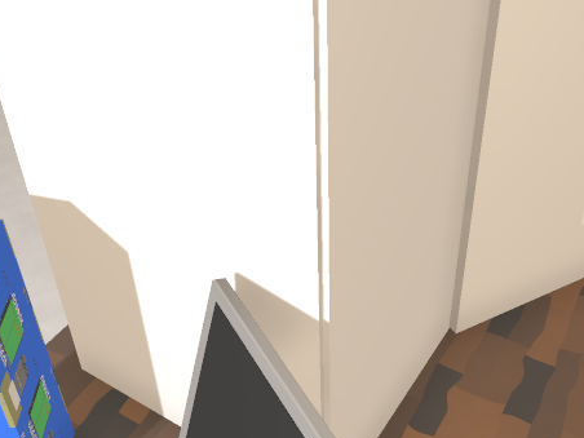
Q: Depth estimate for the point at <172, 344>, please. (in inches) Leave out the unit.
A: 20.3
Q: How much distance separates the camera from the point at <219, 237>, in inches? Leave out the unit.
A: 16.4
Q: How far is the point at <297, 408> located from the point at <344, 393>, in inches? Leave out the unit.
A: 5.0
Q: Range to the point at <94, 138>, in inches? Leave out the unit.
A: 17.1
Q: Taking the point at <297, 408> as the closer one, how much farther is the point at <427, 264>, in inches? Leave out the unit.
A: 7.2
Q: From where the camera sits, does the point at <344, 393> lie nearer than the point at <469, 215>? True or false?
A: true
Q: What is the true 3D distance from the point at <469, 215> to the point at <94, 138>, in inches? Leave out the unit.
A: 11.0
